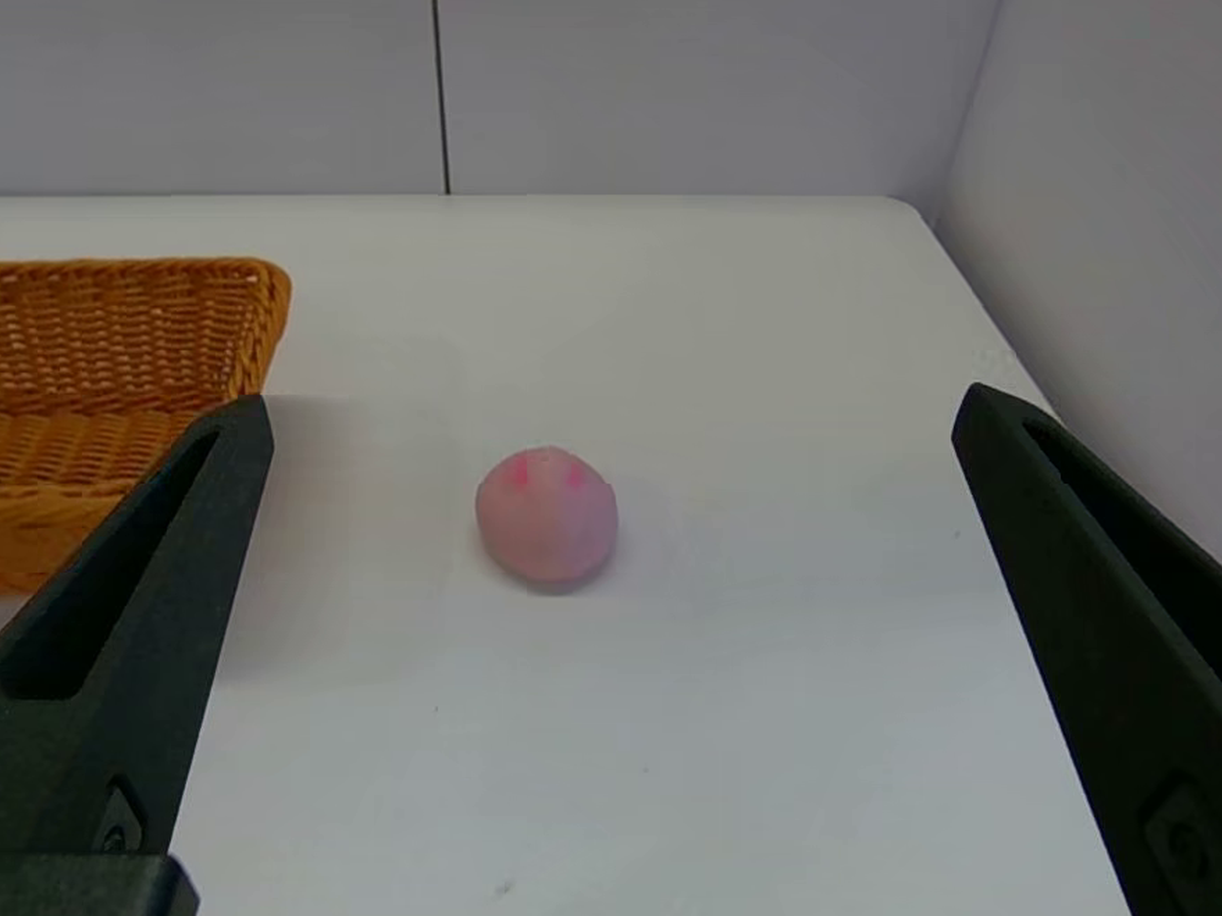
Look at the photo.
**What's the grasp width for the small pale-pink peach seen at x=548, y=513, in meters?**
0.062 m.

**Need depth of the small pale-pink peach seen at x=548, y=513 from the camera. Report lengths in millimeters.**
360 mm.

